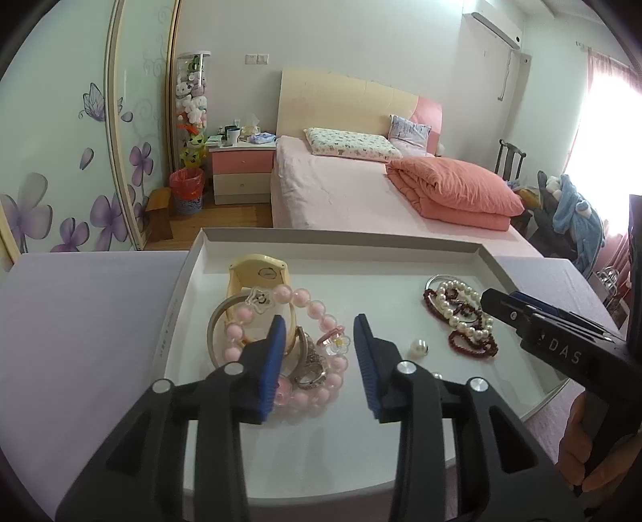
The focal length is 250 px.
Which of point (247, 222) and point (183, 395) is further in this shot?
point (247, 222)

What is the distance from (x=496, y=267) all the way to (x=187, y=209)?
5.777 ft

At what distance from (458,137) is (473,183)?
5.290 ft

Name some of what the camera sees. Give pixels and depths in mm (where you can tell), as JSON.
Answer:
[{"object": "shallow white tray", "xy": [192, 277], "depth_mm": 182}, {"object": "pink bed", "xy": [361, 192], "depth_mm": 1151}, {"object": "loose pearl", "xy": [419, 346], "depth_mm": 178}, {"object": "pink bead bracelet", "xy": [321, 313]}, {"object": "silver ring", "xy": [311, 371]}, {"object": "yellow watch", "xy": [257, 277], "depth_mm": 177}]

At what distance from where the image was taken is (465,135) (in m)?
2.078

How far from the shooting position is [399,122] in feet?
5.689

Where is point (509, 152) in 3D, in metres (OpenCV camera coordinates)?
(1.928, -1.113, 1.768)

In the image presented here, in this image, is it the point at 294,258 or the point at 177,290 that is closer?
the point at 177,290

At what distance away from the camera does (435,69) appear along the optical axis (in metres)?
1.580

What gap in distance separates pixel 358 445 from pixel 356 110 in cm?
210.5

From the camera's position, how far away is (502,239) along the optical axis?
1.068m

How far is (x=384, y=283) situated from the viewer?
236 millimetres

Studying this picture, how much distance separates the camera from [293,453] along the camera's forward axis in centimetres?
11.2

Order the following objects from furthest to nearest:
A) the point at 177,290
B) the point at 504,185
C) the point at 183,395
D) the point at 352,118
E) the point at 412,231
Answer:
the point at 352,118 > the point at 504,185 > the point at 412,231 > the point at 177,290 > the point at 183,395

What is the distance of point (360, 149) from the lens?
152.0 centimetres

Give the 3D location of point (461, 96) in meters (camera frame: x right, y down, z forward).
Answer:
(1.435, -1.678, 1.776)

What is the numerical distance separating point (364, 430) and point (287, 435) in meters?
0.049

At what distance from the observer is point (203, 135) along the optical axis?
4.989 feet
